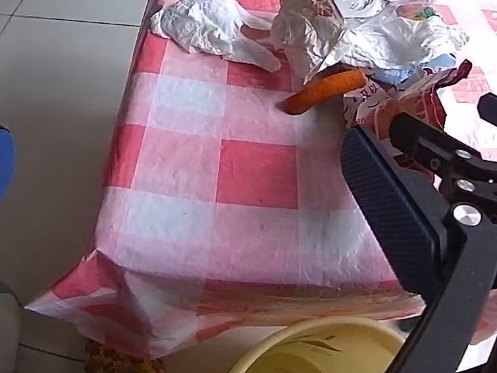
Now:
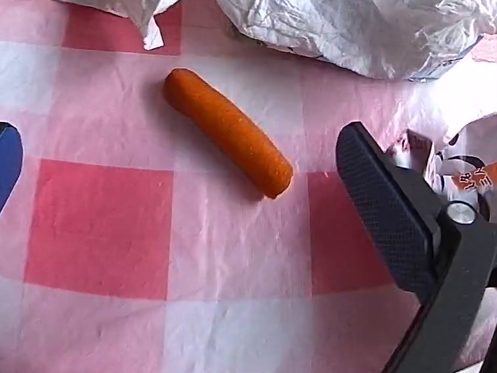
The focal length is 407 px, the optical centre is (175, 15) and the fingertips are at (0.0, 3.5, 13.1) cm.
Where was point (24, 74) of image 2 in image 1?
[205, 96]
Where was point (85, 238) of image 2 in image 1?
[250, 178]
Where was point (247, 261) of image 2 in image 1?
[338, 190]
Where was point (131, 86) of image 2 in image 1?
[268, 105]
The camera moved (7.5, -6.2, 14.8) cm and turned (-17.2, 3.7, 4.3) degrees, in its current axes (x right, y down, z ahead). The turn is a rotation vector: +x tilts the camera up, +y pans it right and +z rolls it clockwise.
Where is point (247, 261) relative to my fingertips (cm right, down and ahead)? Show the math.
Same point in image 1: (338, 190)
Lens distortion: noticeable, but triangulation still works here
Without the rotation = (338, 190) rotated by (17.2, -3.7, -4.3) degrees = (305, 46)
Disparity in y = 46 - 261 = -215 px
Pixels from centre = 46 - 15 = 31 px
Depth = (focal length * move down - pixels from centre * move ahead) / disparity = (407 * (-6.2) - 31 * 14.8) / (-215) = (-2523.4 - 458.8) / (-215) = -2982.2 / (-215) = 13.9 cm
Right of the camera: about 2.8 cm
Down from the camera: about 9.8 cm
From the fingertips = (right, down, depth) - fingertips = (2.8, 9.8, 13.9) - (0.0, 3.5, 13.1) = (2.8, 6.3, 0.8) cm
Would closing now pinch that exact spot? no
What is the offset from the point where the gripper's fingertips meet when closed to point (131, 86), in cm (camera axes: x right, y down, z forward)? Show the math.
Same point in image 1: (268, 105)
Lens distortion: small
Without the rotation = (268, 105) rotated by (17.2, -3.7, -4.3) degrees = (241, -25)
Disparity in y = -25 - 86 = -111 px
Pixels from centre = -25 - 15 = -40 px
Depth = (focal length * move down - pixels from centre * move ahead) / disparity = (407 * (-6.2) - (-40) * 14.8) / (-111) = (-2523.4 - (-592)) / (-111) = -1931.4 / (-111) = 17.4 cm
Right of the camera = (x - centre x) * depth / focal length = (131 - 175) * 17.4 / 407 = -1.9 cm
Down from the camera = (y - centre y) * depth / focal length = (86 - 15) * 17.4 / 407 = 3.0 cm
From the fingertips = (right, down, depth) - fingertips = (-1.9, 3.0, 17.4) - (0.0, 3.5, 13.1) = (-1.9, -0.5, 4.3) cm
Would closing now pinch that exact spot? no
